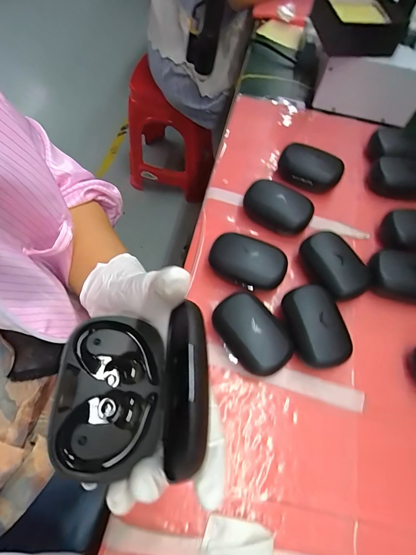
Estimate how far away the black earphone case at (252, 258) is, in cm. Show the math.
Edge pixels: (210, 249), (285, 274)
True span ~ 9.0 cm
Span in pixels = sqrt((285 - 210)**2 + (274 - 249)**2) = 79 px
Focal length ~ 300 px
Distance = focal length * true span / span in pixels = 300 * 9.0 / 79 = 34.2 cm
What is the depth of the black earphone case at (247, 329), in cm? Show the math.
Edge pixels: (224, 299), (280, 369)
True span ~ 9.0 cm
Span in pixels = sqrt((280 - 224)**2 + (369 - 299)**2) = 90 px
Distance = focal length * true span / span in pixels = 300 * 9.0 / 90 = 30.0 cm
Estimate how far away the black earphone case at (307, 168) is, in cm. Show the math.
Edge pixels: (280, 154), (340, 180)
True span ~ 8.9 cm
Span in pixels = sqrt((340 - 280)**2 + (180 - 154)**2) = 65 px
Distance = focal length * true span / span in pixels = 300 * 8.9 / 65 = 41.1 cm
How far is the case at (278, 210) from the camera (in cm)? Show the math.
Edge pixels: (245, 192), (309, 223)
True span ~ 8.9 cm
Span in pixels = sqrt((309 - 245)**2 + (223 - 192)**2) = 71 px
Distance = focal length * true span / span in pixels = 300 * 8.9 / 71 = 37.6 cm
